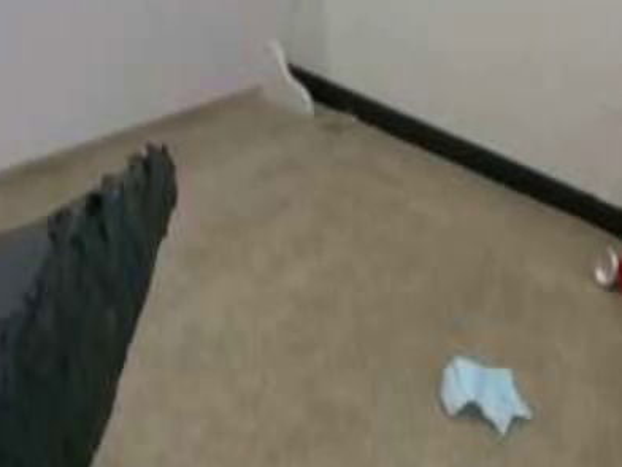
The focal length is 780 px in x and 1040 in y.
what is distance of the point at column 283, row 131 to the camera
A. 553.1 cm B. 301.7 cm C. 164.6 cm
C. 164.6 cm
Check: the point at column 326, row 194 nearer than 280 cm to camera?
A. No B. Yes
B. Yes
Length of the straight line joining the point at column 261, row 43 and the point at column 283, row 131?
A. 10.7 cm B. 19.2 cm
B. 19.2 cm
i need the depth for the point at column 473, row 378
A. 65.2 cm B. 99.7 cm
B. 99.7 cm
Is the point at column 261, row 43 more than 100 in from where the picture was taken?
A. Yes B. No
B. No
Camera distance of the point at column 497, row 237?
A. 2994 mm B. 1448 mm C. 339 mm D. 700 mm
B. 1448 mm
